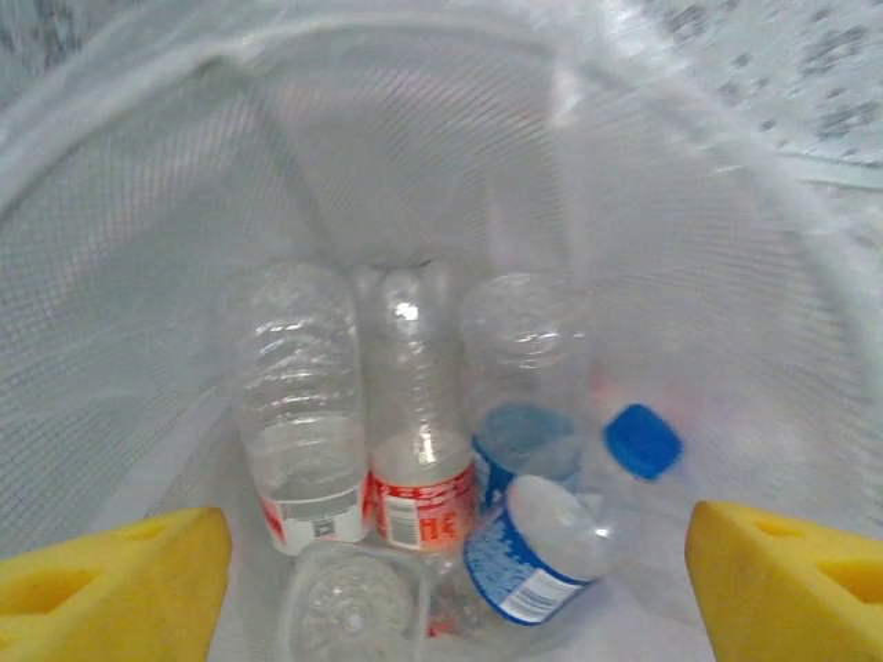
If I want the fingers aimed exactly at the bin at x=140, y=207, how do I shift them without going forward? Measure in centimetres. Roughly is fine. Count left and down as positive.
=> (11, -3)
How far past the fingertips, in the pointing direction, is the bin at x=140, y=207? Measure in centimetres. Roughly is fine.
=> 12
